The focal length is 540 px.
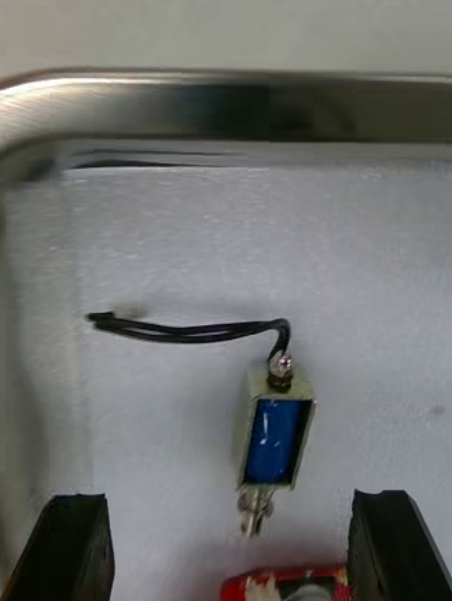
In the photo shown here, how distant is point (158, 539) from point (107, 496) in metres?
0.022

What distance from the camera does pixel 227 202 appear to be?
4.92 inches

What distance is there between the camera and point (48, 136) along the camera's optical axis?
0.303 ft

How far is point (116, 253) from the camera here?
12.8cm

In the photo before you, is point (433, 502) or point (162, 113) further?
point (433, 502)

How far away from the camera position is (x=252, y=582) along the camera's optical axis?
15.5 centimetres

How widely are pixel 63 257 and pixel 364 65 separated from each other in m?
0.083

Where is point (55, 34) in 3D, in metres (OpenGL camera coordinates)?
(-0.037, 0.058, -0.113)

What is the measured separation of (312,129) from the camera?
0.304 feet

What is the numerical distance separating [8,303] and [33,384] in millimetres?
23

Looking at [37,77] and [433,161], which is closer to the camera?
[37,77]

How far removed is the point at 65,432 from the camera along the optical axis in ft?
0.480

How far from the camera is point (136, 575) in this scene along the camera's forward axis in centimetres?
16.9

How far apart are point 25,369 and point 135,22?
8.6 centimetres

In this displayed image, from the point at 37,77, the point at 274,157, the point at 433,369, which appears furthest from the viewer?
the point at 433,369

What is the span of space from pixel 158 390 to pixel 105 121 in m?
0.075

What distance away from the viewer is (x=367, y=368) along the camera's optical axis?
0.144 meters

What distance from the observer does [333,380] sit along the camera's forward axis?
145 millimetres

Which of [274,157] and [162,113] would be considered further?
[274,157]

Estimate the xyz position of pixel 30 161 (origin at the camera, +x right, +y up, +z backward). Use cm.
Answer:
(-3.9, 2.8, -10.6)

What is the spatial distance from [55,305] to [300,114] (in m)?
0.076

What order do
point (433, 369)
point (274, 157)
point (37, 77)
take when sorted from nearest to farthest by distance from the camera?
point (37, 77) → point (274, 157) → point (433, 369)

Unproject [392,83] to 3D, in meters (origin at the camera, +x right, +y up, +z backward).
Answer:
(0.029, 0.038, -0.090)
